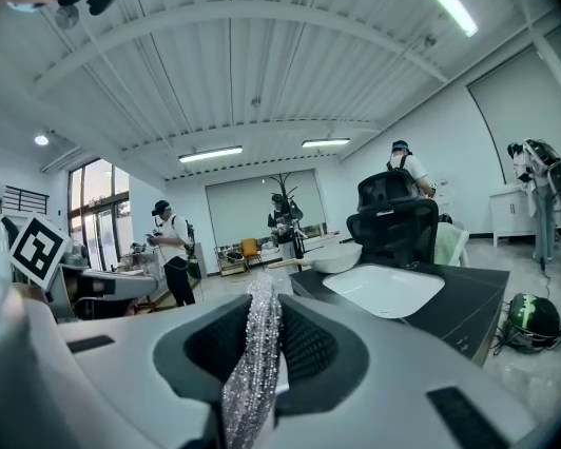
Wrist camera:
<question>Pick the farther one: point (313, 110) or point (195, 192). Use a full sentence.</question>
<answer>Of point (313, 110) and point (195, 192), the one farther from the camera is point (195, 192).</answer>
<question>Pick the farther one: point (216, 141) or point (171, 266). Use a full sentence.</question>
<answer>Of point (216, 141) and point (171, 266), the one farther from the camera is point (216, 141).</answer>
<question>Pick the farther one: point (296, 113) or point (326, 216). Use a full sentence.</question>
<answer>Of point (296, 113) and point (326, 216), the one farther from the camera is point (326, 216).</answer>
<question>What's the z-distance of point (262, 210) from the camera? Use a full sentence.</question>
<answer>The camera sees point (262, 210) at a depth of 4.7 metres.</answer>
